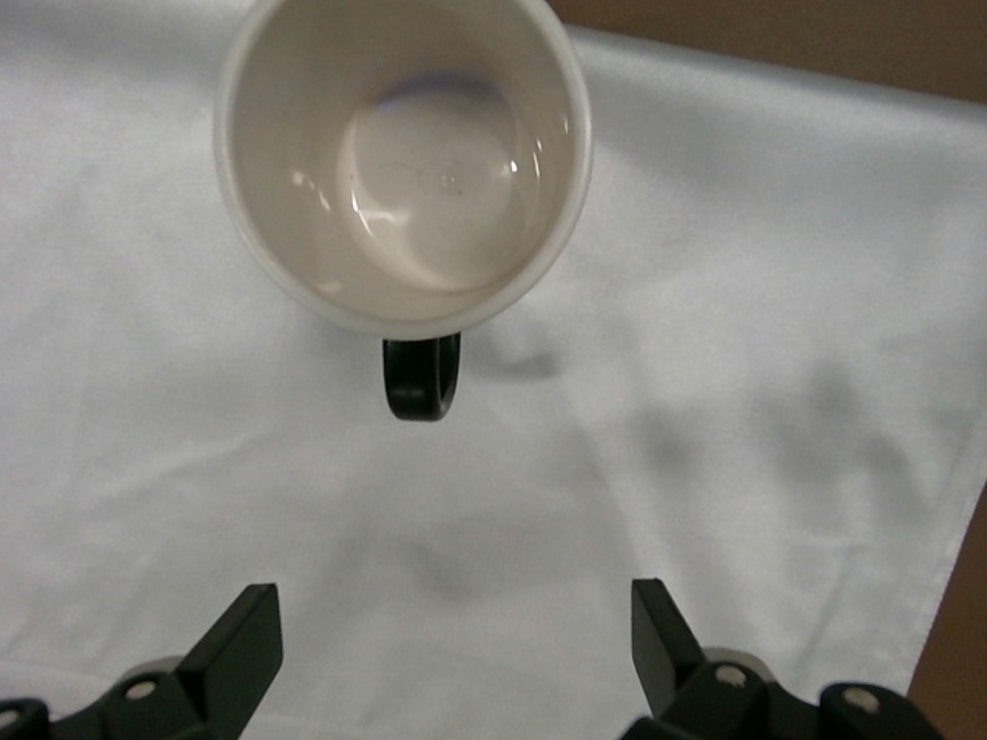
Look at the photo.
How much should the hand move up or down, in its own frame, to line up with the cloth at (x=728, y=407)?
Move 3.6 centimetres up.
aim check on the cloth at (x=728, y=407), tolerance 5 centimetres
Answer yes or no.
No
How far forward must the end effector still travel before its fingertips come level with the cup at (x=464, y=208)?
About 5.0 centimetres.
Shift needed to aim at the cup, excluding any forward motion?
That's 0.0 centimetres right and 11.0 centimetres up.
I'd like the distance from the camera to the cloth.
The cloth sits about 24.0 centimetres away.
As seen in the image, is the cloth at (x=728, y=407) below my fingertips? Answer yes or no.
No.
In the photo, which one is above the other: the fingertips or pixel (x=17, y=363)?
Pixel (x=17, y=363) appears above the fingertips in the photo.
